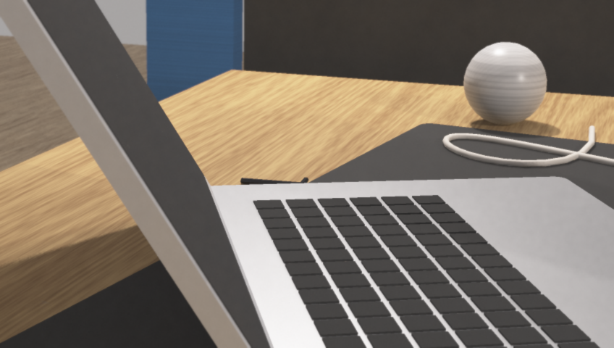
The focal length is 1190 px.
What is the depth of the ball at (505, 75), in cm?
94.3
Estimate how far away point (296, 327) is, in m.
0.51
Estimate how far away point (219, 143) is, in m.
0.89
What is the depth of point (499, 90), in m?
0.94
